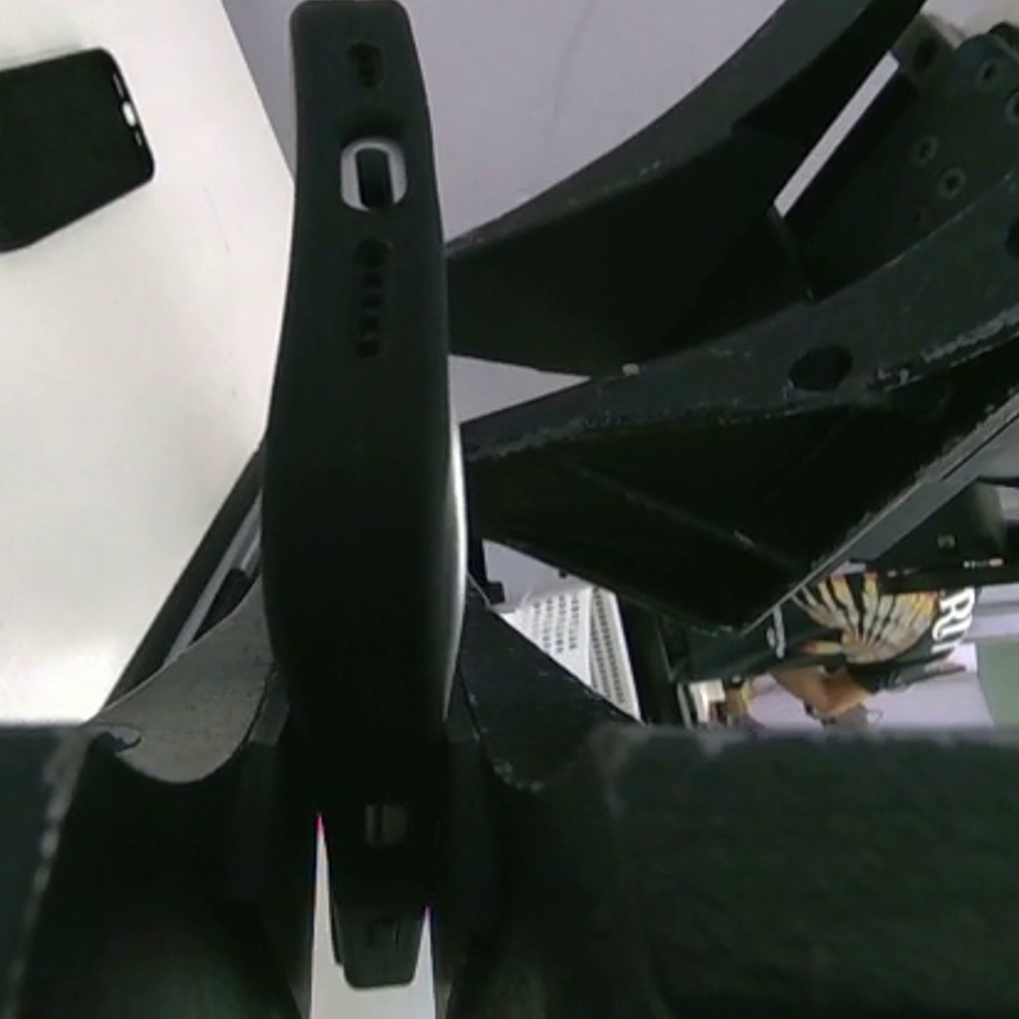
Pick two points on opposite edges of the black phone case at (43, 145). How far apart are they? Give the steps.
True size ~ 7.4 cm
Edges: (8, 70), (78, 217)
Size in pixels = sqrt((78 - 8)**2 + (217 - 70)**2) = 163 px
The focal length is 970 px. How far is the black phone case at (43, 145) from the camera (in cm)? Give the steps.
Depth = focal length * true size / size in pixels = 970 * 7.4 / 163 = 44.0 cm
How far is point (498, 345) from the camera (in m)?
0.217
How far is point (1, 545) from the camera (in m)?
0.413
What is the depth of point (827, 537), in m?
0.173
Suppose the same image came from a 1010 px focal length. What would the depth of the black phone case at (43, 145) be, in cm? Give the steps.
Depth = focal length * true size / size in pixels = 1010 * 7.4 / 163 = 45.9 cm
